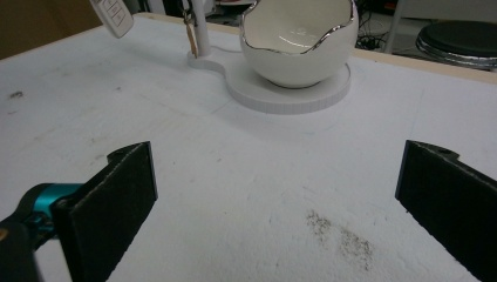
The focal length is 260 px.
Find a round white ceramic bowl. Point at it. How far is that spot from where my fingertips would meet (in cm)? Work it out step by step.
Where the fingertips would meet: at (268, 160), depth ≈ 11.2 cm
Round white ceramic bowl: at (297, 32), depth ≈ 34.0 cm
Forward = object depth − fingertip depth = 34.0 − 11.2 = 22.8 cm
Right of the fingertips ≈ 5.7 cm
Down from the fingertips ≈ -15.4 cm
Straight-line distance = √(forward² + right² + down²) = √(22.8² + 5.7² + (-15.4)²) = 28.1 cm
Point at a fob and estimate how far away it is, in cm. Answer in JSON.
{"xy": [121, 22], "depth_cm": 35.3}
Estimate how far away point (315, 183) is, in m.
0.220
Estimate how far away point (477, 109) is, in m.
0.280
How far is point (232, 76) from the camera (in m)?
0.342
